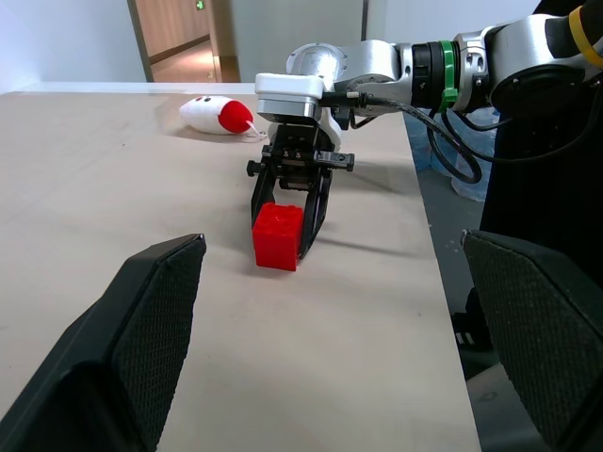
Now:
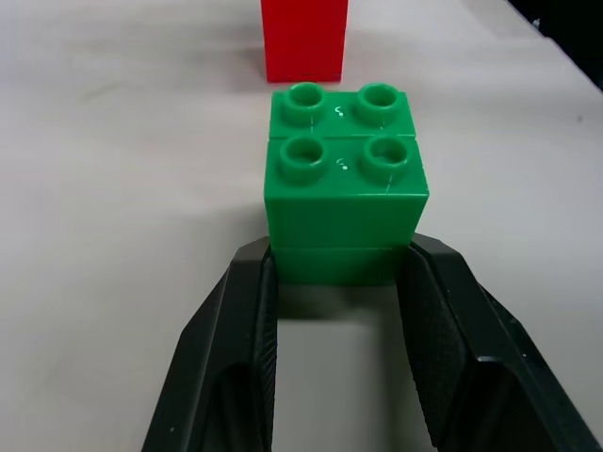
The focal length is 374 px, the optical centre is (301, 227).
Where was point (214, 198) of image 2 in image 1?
[202, 332]
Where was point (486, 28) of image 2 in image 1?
[403, 251]
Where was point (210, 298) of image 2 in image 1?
on the gripper
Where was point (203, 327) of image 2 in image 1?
on the gripper
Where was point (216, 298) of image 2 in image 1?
on the gripper
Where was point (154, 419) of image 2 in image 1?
on the gripper
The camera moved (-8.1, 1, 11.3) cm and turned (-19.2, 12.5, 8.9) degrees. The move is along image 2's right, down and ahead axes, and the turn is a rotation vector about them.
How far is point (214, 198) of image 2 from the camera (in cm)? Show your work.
Same point in image 1: (202, 332)
Lens distortion: small
Without the rotation = (202, 332) rotated by (19.2, -12.5, -8.9) degrees = (123, 228)
Disparity in x = 123 - 214 = -91 px
Pixels from centre = 123 - 301 = -178 px
Depth = (focal length × move right - pixels from centre × move ahead) / disparity = (374 × (-8.1) - (-178) × 11.3) / (-91) = (-3029.4 - (-2011.4)) / (-91) = -1018 / (-91) = 11.2 cm
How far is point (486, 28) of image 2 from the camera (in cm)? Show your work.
Same point in image 1: (403, 251)
Lens distortion: small
Without the rotation = (403, 251) rotated by (19.2, -12.5, -8.9) degrees = (314, 114)
Disparity in x = 314 - 486 = -172 px
Pixels from centre = 314 - 301 = 13 px
Depth = (focal length × move right - pixels from centre × move ahead) / disparity = (374 × (-8.1) - 13 × 11.3) / (-172) = (-3029.4 - 146.9) / (-172) = -3176.3 / (-172) = 18.5 cm
